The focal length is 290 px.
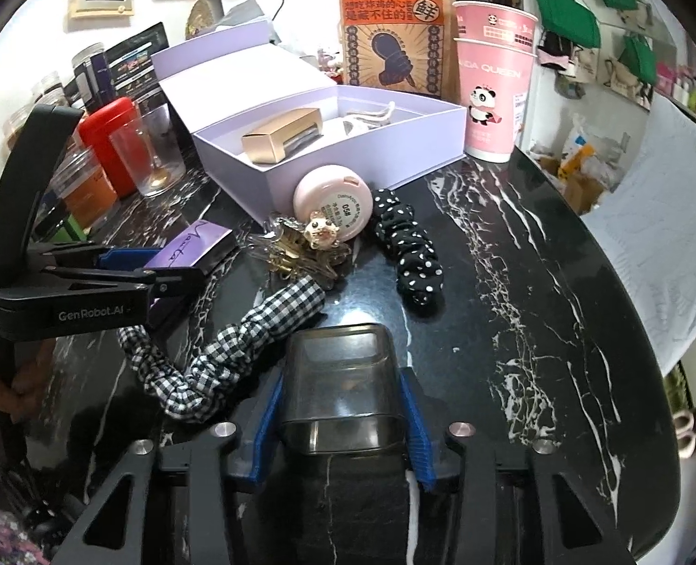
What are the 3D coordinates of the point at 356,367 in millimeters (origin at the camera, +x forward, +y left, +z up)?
(98, -3, -30)

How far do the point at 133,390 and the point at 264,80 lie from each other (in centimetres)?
41.7

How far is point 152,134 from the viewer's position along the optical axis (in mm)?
250

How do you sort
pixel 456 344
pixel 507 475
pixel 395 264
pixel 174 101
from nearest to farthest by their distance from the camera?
pixel 507 475 → pixel 456 344 → pixel 395 264 → pixel 174 101

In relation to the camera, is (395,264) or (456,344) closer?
(456,344)

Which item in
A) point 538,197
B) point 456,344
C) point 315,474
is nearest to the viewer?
point 315,474

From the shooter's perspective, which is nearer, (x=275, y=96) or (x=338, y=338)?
(x=338, y=338)

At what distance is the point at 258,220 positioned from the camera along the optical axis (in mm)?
216

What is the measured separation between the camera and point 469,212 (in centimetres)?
20.6

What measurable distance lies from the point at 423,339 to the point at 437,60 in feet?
1.11

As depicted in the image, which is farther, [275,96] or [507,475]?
[275,96]

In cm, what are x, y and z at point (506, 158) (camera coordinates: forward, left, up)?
(26.4, -17.5, 14.0)

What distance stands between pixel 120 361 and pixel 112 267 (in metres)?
0.07

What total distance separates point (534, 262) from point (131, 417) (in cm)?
27.4

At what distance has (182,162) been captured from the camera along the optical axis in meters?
0.32

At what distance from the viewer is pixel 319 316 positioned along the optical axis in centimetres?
15.6

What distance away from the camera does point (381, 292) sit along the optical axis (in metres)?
0.16

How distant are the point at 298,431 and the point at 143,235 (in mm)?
264

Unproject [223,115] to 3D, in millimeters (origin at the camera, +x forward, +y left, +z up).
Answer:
(295, 156, 214)

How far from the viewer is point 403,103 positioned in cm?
29.3

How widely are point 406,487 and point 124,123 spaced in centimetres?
49.9

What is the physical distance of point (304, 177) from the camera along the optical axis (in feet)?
0.55

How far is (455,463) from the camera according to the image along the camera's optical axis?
0.200 feet
